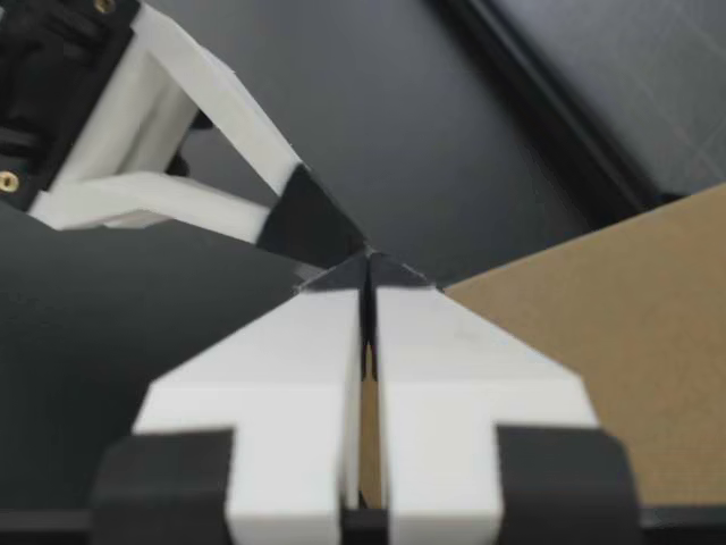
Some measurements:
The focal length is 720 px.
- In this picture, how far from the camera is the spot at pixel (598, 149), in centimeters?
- Approx. 38cm.
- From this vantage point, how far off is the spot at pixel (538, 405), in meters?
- Approx. 0.06m.
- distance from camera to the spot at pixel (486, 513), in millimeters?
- Approx. 55mm.
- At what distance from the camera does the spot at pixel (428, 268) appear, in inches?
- Approx. 15in.
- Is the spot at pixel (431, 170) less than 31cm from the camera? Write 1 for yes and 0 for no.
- 0
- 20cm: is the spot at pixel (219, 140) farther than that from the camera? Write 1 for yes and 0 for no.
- 1
